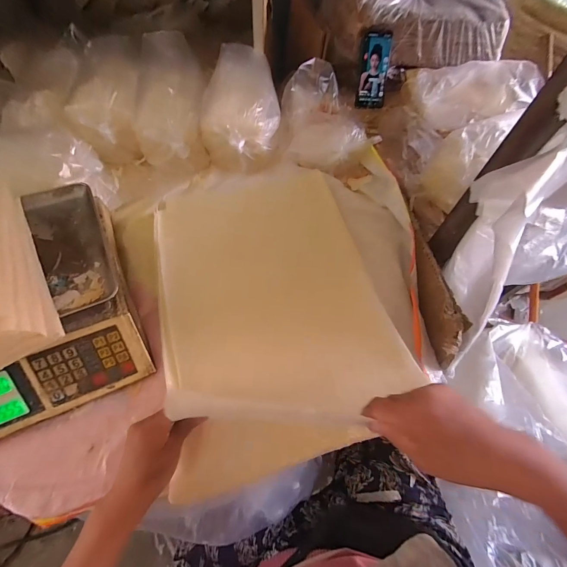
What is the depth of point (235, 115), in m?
0.596
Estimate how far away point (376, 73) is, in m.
0.712
